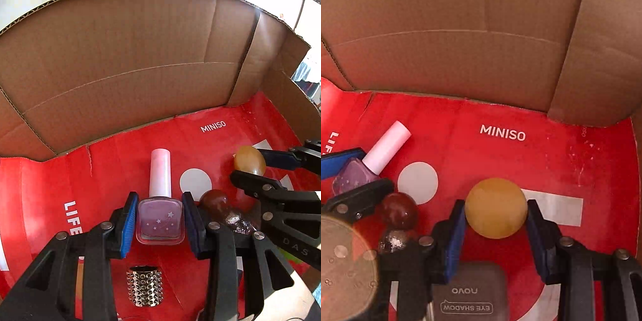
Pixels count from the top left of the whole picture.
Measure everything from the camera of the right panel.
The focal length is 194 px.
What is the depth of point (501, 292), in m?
0.09
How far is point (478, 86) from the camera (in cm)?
14.4
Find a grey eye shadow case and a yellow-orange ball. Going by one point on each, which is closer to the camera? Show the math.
Grey eye shadow case: pixel (468, 297), depth ≈ 8.8 cm
Yellow-orange ball: pixel (496, 207), depth ≈ 11.2 cm
Comparison: 8.8 < 11.2
Closer: grey eye shadow case
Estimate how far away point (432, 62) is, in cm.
12.8
